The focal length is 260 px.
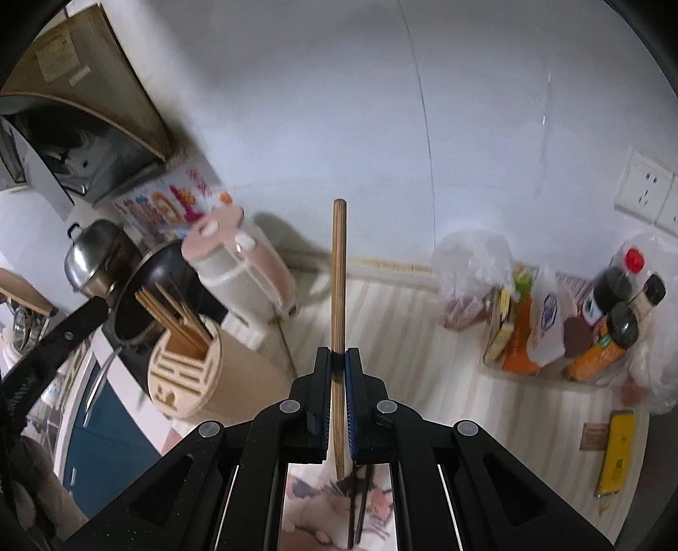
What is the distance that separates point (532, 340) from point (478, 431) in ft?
0.928

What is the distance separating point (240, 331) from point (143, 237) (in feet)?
2.857

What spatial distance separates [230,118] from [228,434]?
412 millimetres

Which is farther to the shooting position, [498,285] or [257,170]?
[257,170]

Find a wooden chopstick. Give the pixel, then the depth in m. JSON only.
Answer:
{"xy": [339, 275], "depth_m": 0.137}

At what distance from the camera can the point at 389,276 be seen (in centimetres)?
49.4

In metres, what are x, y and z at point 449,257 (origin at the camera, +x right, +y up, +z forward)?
(0.166, 0.047, 0.365)

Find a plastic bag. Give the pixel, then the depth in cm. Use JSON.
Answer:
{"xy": [551, 322], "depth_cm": 22.2}

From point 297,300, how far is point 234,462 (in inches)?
19.05

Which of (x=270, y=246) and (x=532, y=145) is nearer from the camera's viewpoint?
(x=532, y=145)

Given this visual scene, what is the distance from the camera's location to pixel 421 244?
1.322 feet

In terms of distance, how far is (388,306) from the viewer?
0.482 meters

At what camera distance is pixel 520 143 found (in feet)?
0.654

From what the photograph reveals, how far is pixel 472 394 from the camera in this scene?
0.347 meters

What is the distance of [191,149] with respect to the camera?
15.55 inches

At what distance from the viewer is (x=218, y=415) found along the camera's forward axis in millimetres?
271

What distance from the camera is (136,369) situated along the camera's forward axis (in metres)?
0.572

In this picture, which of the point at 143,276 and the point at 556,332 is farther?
the point at 143,276

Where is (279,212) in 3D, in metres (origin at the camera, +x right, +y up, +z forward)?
(-0.109, 0.145, 0.471)
